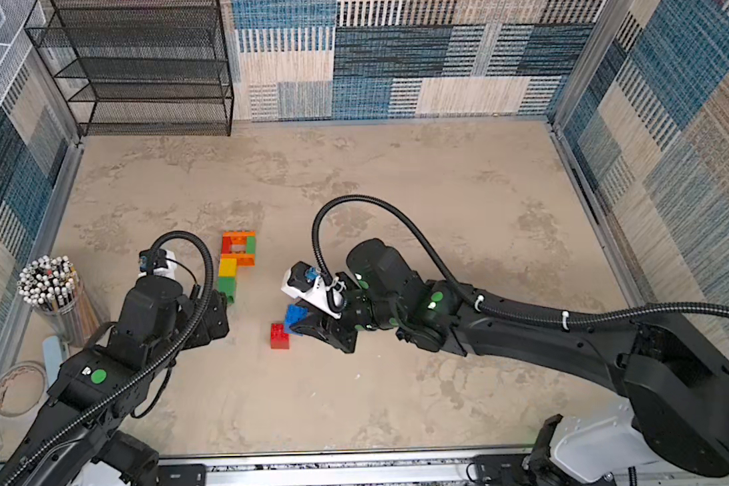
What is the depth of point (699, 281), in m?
0.847
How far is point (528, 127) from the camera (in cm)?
122.2
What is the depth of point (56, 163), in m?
1.207
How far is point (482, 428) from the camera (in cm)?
80.6
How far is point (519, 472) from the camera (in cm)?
75.5
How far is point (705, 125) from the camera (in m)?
0.824
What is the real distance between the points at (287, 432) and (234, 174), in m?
0.550
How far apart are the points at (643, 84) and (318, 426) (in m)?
0.869
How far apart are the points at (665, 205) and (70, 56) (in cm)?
121.4
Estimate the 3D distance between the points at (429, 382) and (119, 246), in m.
0.644
